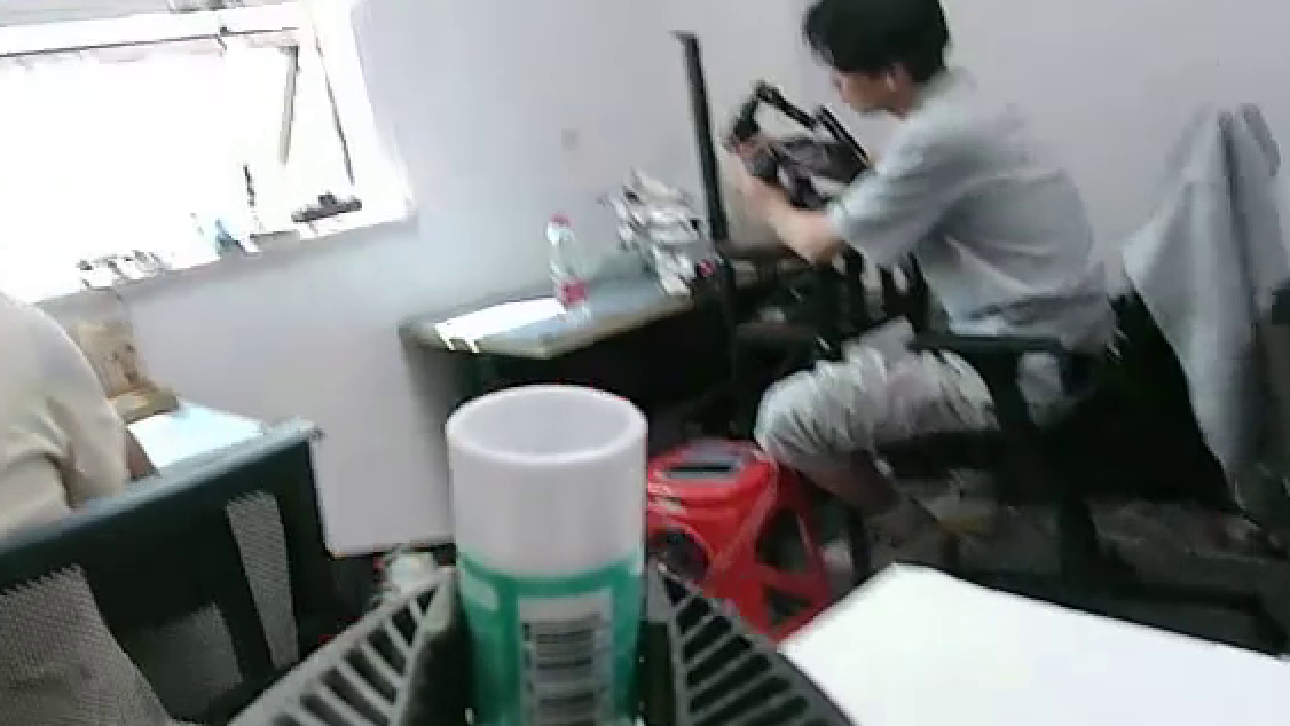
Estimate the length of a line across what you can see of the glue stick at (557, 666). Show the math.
Real size ≈ 1.8 cm
Endpoints: (475, 666), (635, 666)
Apparent size = 635 - 475 = 160 px
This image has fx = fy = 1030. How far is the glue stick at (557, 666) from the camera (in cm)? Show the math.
Distance = focal length · real size / apparent size = 1030 · 1.8 / 160 = 11.6 cm
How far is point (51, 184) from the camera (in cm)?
224.2
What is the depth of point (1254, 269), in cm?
160.8
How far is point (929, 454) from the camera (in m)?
2.062
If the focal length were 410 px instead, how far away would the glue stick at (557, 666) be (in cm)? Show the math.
Distance = focal length · real size / apparent size = 410 · 1.8 / 160 = 4.6 cm
